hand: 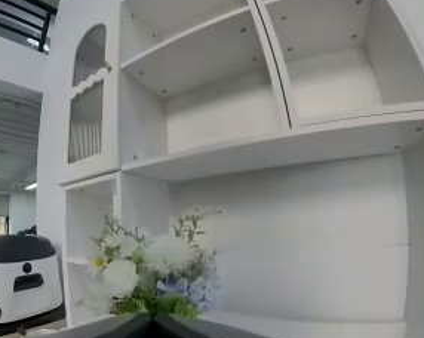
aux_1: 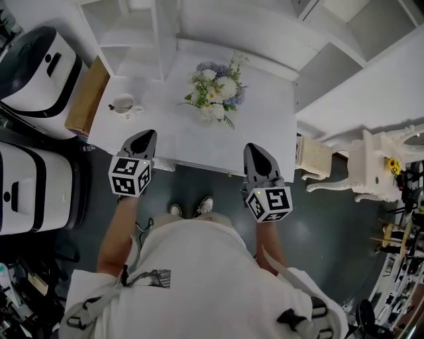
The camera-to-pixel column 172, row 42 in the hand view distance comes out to 0.55 m.
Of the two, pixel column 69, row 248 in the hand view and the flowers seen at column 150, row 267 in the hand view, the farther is pixel column 69, row 248 in the hand view.
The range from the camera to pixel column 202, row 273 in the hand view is 0.23 m.
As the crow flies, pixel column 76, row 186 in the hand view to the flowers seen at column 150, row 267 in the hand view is 0.52 m.
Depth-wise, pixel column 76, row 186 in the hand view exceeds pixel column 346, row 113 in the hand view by 0.21 m.
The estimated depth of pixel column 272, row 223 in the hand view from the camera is 0.64 m.
